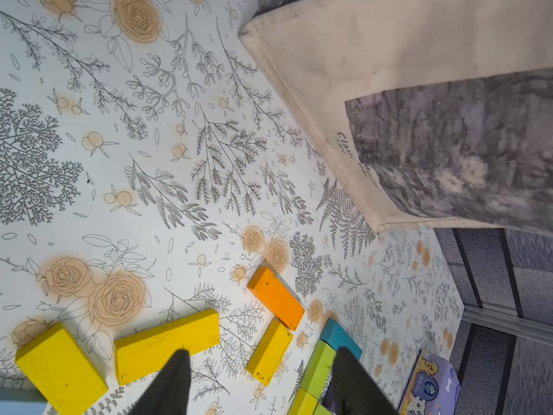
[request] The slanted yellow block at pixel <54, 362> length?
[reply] It's 6.2 centimetres long.
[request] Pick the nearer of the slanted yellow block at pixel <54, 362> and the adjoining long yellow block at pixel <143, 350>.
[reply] It's the slanted yellow block.
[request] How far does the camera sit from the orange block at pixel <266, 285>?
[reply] Its depth is about 31.2 centimetres.
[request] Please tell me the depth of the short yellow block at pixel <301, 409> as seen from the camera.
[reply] It's about 35.2 centimetres away.
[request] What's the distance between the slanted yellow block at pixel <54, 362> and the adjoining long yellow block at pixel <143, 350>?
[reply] That's roughly 6.0 centimetres.
